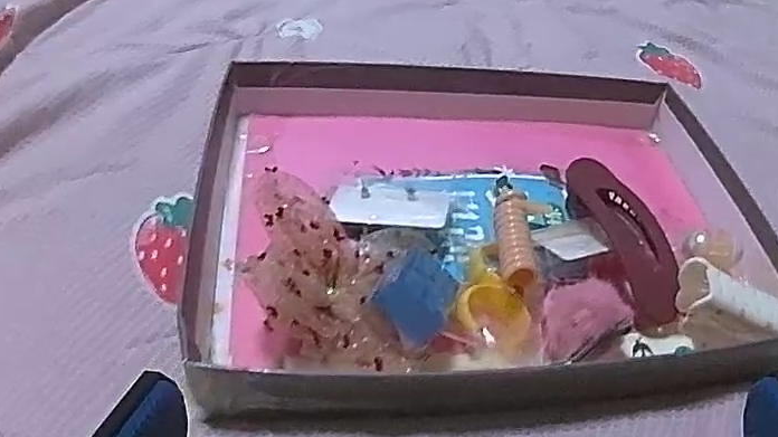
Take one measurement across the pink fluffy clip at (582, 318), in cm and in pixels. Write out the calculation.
Real span ≈ 4.1 cm
Opposite edges: (542, 328), (629, 308)
Apparent span = √((629 - 542)² + (328 - 308)²) = 89 px
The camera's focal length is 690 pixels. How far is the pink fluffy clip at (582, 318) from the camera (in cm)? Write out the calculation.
Distance from the camera = focal length × real span / apparent span = 690 × 4.1 / 89 = 31.8 cm
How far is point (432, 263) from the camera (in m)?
0.314
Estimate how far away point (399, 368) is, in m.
0.287
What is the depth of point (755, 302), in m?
0.320
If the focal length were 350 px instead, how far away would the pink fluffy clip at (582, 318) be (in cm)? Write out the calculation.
Distance from the camera = focal length × real span / apparent span = 350 × 4.1 / 89 = 16.1 cm
